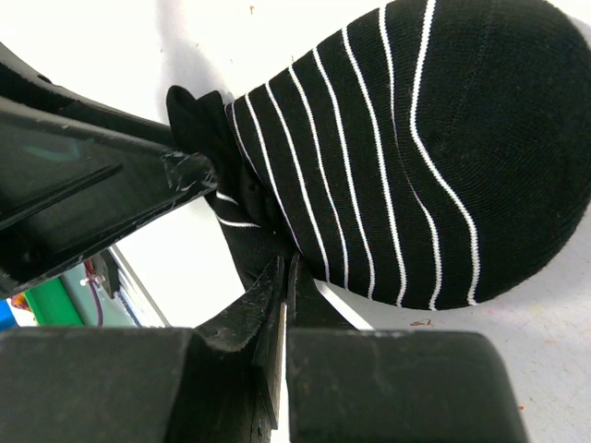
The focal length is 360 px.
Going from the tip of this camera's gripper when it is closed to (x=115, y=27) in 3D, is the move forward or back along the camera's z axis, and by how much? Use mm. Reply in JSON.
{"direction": "forward", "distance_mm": 52}

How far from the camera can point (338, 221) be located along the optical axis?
0.121 metres

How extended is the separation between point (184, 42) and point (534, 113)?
143mm

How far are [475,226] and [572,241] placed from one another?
0.020 meters

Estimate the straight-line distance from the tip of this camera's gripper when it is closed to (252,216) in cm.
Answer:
2.5

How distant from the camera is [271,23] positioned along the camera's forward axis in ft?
0.391

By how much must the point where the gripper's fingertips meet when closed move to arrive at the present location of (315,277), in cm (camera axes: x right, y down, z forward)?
(1.0, 0.4, -0.9)

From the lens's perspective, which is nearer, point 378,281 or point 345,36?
point 345,36

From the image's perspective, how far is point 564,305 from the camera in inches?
3.35

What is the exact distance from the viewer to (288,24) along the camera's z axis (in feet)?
0.375

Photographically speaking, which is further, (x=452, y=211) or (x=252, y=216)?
(x=252, y=216)

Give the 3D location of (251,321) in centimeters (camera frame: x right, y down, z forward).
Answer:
(-1.2, 2.3, 8.1)

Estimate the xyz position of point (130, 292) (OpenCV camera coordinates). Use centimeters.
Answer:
(-18.4, 7.8, 38.6)

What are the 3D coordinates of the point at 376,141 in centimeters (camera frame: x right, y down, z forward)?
(2.0, -2.2, 10.1)

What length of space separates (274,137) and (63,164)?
2.97 inches

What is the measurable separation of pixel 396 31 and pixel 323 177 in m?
0.049

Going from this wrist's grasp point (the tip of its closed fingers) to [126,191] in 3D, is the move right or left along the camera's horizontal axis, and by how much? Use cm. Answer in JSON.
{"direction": "left", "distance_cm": 6.1}

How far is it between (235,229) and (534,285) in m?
0.106

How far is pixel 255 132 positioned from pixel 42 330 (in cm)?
11.2

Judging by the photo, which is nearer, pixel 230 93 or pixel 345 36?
pixel 345 36

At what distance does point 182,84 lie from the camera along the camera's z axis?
0.561ft

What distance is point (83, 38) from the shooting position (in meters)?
0.239

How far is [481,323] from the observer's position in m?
0.102

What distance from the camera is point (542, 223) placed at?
0.079m

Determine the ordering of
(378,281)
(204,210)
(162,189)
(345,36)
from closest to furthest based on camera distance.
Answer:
1. (345,36)
2. (378,281)
3. (162,189)
4. (204,210)

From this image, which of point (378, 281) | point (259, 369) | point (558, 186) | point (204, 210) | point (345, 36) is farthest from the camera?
point (204, 210)

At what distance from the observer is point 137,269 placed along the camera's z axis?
343 millimetres
